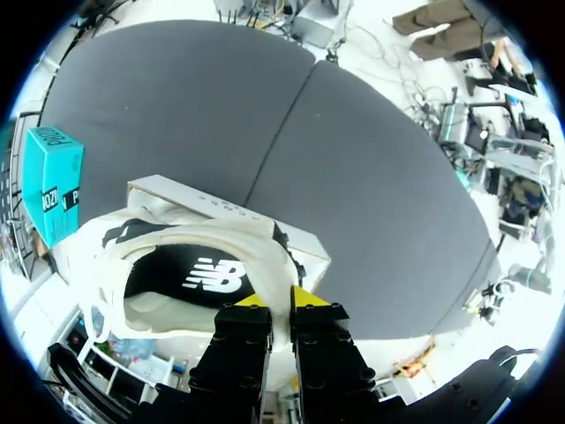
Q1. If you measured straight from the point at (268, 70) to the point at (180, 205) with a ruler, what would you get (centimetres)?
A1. Straight line: 30 cm.

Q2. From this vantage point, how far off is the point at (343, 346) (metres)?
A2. Approximately 0.06 m.

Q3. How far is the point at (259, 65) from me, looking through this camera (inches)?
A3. Roughly 11 in.

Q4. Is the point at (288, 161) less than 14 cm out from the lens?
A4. no

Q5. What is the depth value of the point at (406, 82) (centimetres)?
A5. About 93 cm.

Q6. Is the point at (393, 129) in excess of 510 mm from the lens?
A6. no

